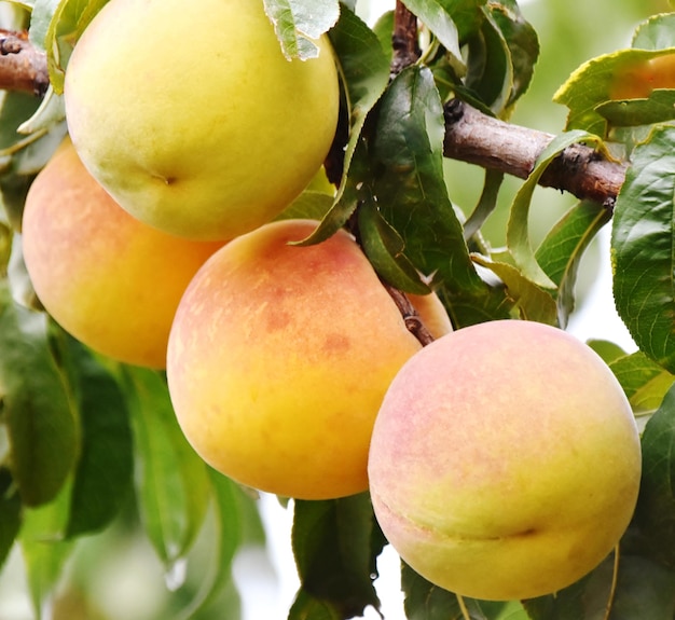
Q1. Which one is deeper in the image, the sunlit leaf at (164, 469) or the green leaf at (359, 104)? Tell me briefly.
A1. The sunlit leaf, by depth.

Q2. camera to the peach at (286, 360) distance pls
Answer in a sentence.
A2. I'd estimate 42.2 cm.

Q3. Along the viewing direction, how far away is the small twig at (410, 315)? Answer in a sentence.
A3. The small twig at (410, 315) sits about 44.4 cm away.

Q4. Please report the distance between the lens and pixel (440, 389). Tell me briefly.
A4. Roughly 39.9 cm from the viewpoint.

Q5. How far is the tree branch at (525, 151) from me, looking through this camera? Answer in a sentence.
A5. I'd estimate 44.5 cm.

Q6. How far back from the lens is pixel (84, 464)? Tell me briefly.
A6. Close to 58.1 cm.

